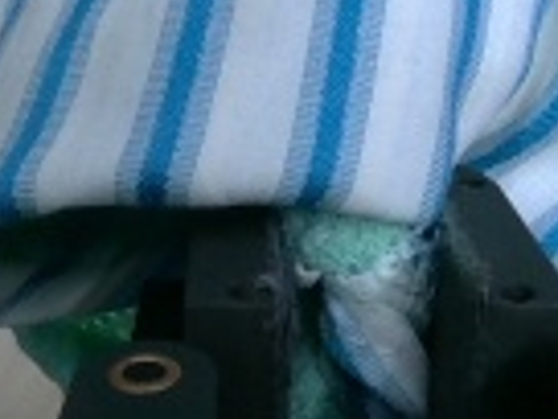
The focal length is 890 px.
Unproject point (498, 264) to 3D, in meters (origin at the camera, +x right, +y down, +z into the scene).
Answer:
(0.020, 0.005, 0.082)

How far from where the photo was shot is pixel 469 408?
0.079 meters

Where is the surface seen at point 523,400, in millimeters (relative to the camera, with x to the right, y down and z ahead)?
(21, 17, 79)

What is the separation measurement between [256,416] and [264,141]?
0.026m

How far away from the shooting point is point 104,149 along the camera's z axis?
0.286 ft

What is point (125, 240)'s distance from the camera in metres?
0.097

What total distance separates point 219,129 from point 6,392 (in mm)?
223

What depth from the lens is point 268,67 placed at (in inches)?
3.45

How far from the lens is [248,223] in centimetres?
9.0

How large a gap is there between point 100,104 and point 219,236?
0.018 m

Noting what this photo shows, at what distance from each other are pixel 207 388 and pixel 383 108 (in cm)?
3.4

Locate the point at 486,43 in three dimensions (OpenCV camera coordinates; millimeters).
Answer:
(22, -17, 93)

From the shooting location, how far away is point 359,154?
0.087 m

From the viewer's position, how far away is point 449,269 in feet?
0.286

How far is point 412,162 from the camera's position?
89 mm

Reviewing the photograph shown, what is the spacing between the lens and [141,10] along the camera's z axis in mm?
91

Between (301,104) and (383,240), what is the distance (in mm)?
17
